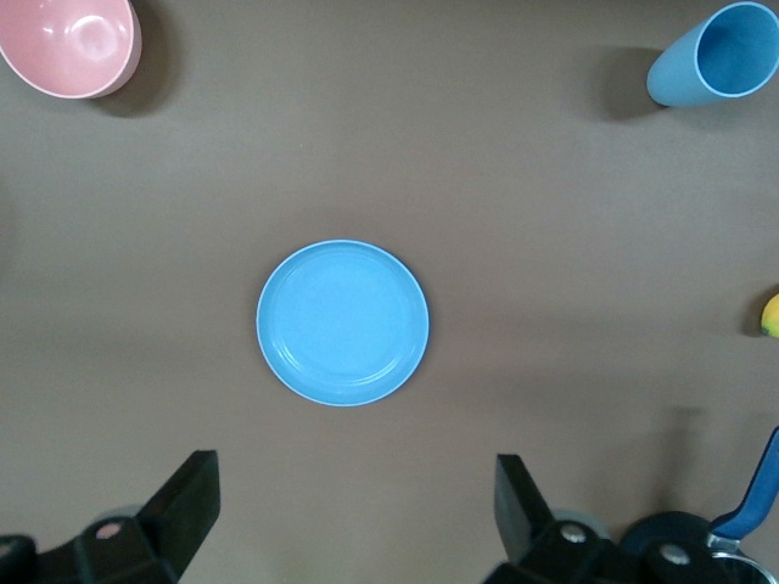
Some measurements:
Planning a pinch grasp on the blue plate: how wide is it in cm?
About 19.8 cm.
